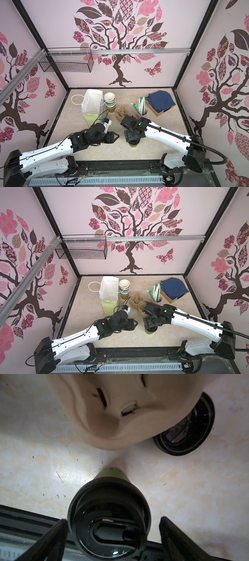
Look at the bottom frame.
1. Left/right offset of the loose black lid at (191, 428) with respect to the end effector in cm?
Right: 14.0cm.
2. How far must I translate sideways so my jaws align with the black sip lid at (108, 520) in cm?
Left: 0.3cm.
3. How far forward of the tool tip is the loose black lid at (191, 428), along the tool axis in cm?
12.6cm.
